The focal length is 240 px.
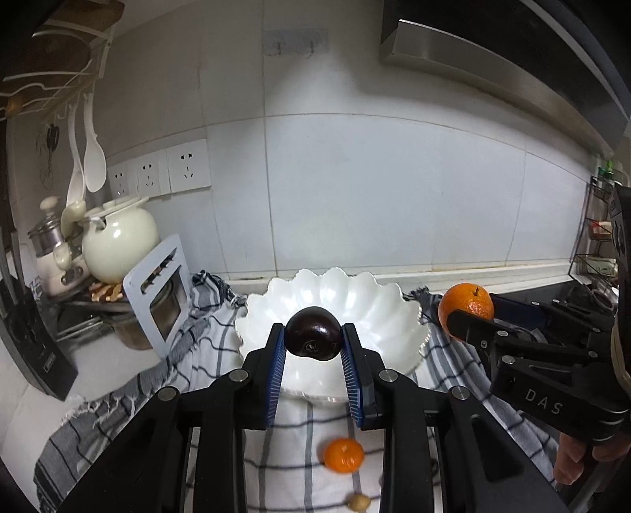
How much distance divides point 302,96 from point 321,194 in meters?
0.182

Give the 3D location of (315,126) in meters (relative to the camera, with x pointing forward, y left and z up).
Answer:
(0.359, -0.005, 0.239)

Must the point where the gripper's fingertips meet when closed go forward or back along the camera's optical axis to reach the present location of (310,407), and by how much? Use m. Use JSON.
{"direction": "forward", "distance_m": 0.150}

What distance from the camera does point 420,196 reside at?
42.2cm

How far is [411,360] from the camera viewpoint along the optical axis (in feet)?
0.934

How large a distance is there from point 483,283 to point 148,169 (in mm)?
802

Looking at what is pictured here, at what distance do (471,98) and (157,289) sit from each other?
0.678m

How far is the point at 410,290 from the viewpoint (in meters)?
0.503

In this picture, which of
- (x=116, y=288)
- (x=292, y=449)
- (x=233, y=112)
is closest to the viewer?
(x=292, y=449)

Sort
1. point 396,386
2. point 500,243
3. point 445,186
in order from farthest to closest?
point 500,243
point 445,186
point 396,386

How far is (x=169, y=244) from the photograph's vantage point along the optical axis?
37.8 cm

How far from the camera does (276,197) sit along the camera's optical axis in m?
0.419

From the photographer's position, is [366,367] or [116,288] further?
[116,288]

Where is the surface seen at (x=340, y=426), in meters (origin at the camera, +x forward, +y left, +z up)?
(0.255, -0.035, -0.198)

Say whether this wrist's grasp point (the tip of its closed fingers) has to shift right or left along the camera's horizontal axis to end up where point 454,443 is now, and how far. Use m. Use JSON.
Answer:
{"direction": "right", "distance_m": 0.038}

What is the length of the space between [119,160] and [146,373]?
1.376ft

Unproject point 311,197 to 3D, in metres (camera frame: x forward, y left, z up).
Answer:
(0.422, 0.001, 0.125)

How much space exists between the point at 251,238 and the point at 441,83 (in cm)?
48.7

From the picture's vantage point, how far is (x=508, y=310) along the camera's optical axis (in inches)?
5.44

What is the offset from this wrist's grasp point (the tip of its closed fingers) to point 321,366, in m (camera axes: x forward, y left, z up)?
(0.207, -0.014, -0.111)

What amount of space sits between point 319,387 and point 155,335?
10.25 inches

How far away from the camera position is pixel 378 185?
1.353 feet

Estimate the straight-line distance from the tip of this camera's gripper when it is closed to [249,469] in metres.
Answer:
0.220

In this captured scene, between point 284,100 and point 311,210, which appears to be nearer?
point 284,100

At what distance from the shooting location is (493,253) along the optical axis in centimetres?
48.7

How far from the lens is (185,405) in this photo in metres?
0.062

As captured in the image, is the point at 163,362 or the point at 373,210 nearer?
the point at 163,362
